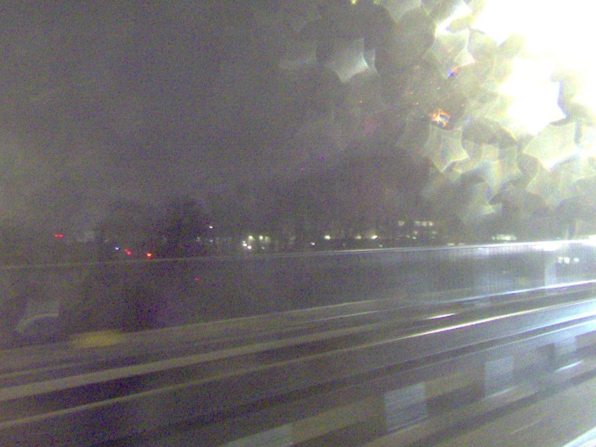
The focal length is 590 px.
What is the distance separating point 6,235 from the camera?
57035 millimetres

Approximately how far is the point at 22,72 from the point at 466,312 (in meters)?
8.48

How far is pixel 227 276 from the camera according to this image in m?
6.55

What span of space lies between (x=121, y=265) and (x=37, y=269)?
0.83 metres

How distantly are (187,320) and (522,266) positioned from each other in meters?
57.8

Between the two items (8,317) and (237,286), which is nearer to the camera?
(237,286)

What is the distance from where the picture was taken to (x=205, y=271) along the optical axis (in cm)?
622

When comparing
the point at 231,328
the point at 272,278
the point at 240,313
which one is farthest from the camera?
the point at 240,313

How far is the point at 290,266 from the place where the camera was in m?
7.26

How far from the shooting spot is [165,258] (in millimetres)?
5887

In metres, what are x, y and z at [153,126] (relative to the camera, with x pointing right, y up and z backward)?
(-0.48, 0.31, -1.93)

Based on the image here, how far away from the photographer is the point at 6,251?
5686 cm

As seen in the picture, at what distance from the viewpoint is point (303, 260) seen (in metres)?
7.34

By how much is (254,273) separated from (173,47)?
5.21 m

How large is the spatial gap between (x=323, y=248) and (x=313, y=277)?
42 centimetres

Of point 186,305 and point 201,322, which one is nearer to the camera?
point 201,322

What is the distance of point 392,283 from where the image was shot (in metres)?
8.64

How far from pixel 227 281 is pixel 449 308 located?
4490mm

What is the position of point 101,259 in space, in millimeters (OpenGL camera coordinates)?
(-1858, -330, -5409)

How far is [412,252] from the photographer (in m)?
8.94

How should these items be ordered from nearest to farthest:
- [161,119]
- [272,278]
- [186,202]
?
[161,119] < [272,278] < [186,202]

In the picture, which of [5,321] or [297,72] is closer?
[297,72]

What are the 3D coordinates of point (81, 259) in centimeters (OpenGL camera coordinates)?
(-200, -32, -527)
